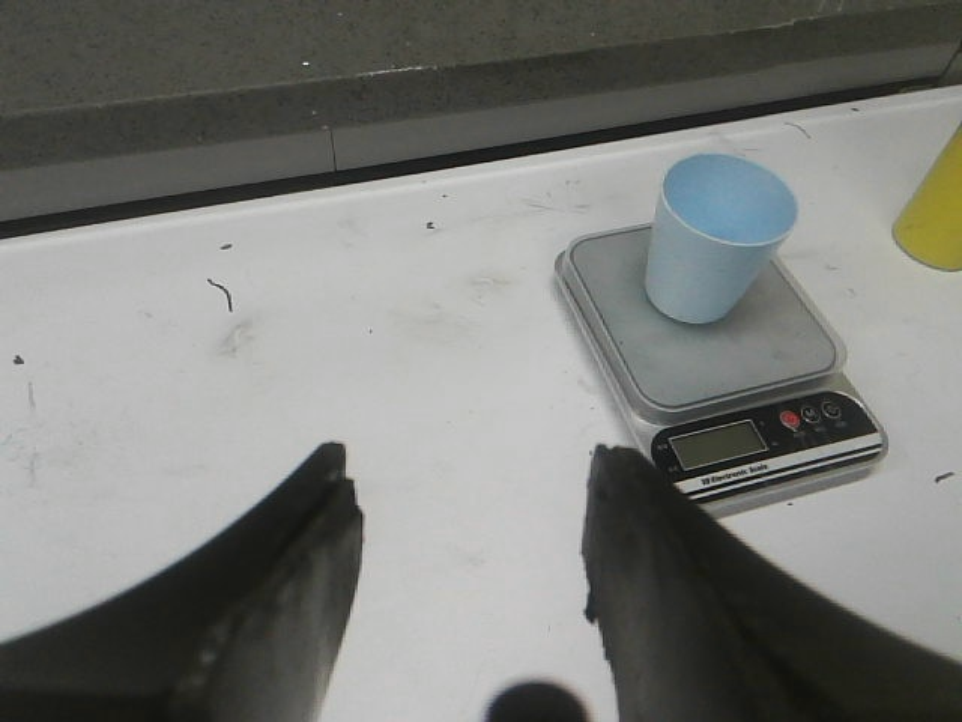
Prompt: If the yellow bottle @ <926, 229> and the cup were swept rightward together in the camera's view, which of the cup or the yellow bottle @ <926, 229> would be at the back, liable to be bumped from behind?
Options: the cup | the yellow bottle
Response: the cup

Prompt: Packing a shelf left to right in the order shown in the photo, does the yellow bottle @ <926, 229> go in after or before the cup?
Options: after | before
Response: after

